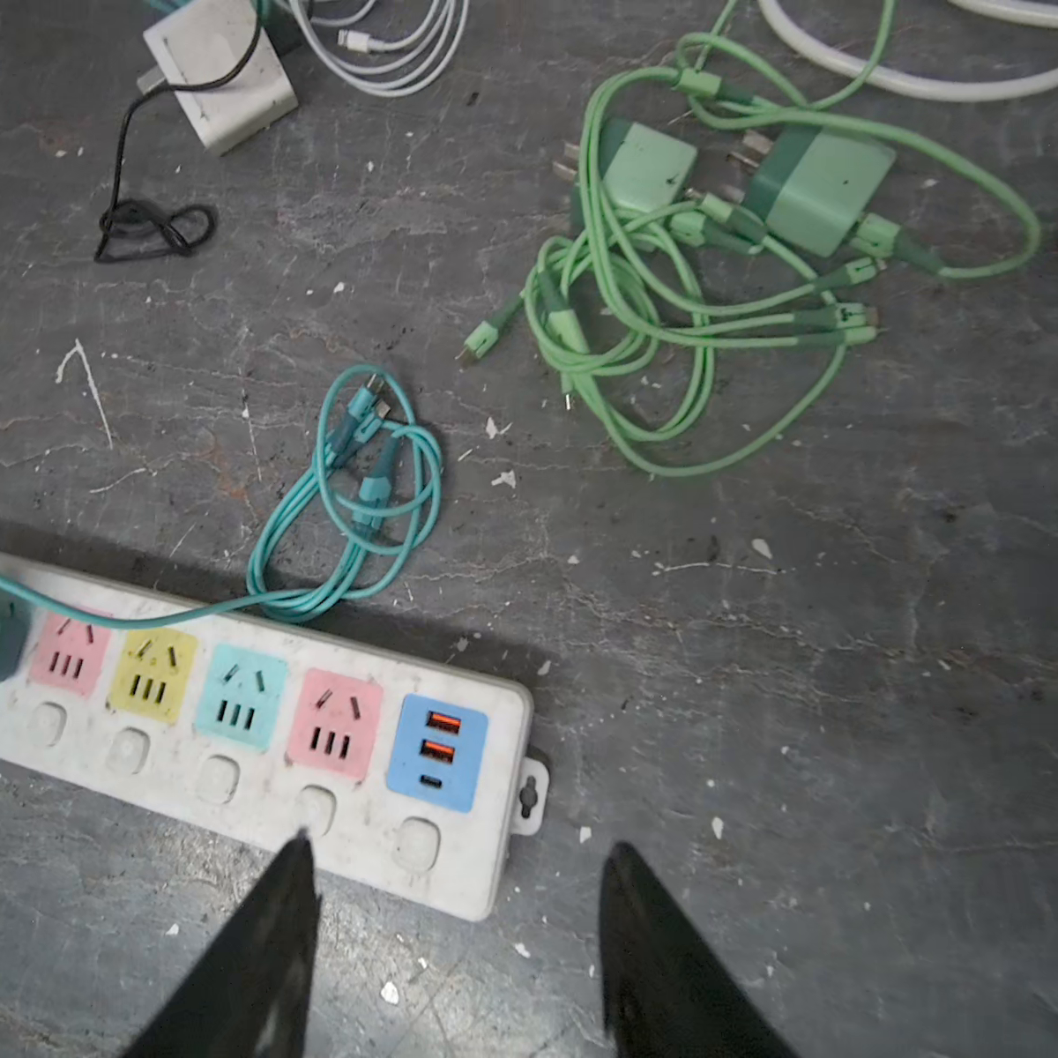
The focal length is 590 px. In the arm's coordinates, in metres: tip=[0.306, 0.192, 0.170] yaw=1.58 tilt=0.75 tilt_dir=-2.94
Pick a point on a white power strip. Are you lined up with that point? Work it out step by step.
White power strip: at (257, 729)
Going straight down, the gripper lands at: (513, 772)
Gap right in the picture ≈ -0.101 m
Gap up in the picture ≈ 0.014 m
Picture right, in the arm's axes = (cos(yaw), sin(yaw)) = (cos(1.58), sin(1.58)) = (-0.009, 1.000)
Picture up, in the arm's axes = (-sin(yaw), cos(yaw)) = (-1.000, -0.009)
Move = gap right × picture right + gap up × picture up = -0.101 × (-0.009, 1.000) + 0.014 × (-1.000, -0.009) = (-0.013, -0.101) m
New position = tip + move = (0.306, 0.192) + (-0.013, -0.101) = (0.293, 0.091) m
Length of the move = √((-0.013)² + (-0.101)²) = 0.102 m
Lined up (within 0.02 m)? 0.102 ≥ 0.02, so no
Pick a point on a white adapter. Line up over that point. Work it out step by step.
White adapter: at (198, 41)
Going straight down, the gripper lands at: (513, 772)
Gap right in the picture ≈ -0.155 m
Gap up in the picture ≈ 0.339 m
Picture right, in the arm's axes = (cos(yaw), sin(yaw)) = (cos(1.58), sin(1.58)) = (-0.009, 1.000)
Picture up, in the arm's axes = (-sin(yaw), cos(yaw)) = (-1.000, -0.009)
Move = gap right × picture right + gap up × picture up = -0.155 × (-0.009, 1.000) + 0.339 × (-1.000, -0.009) = (-0.338, -0.158) m
New position = tip + move = (0.306, 0.192) + (-0.338, -0.158) = (-0.032, 0.034) m
Length of the move = √((-0.338)² + (-0.158)²) = 0.373 m
Lined up before moving (within 0.02 m)? 0.373 ≥ 0.02, so no
